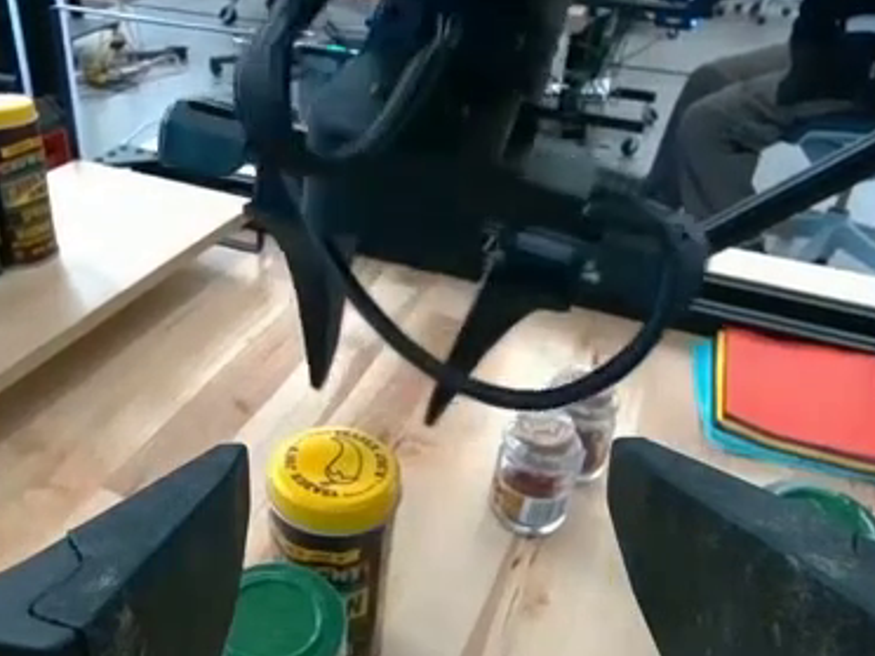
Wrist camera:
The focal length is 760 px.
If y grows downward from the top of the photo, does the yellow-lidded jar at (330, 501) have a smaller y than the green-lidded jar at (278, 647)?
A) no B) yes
B)
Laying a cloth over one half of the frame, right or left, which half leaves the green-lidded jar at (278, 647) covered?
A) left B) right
A)
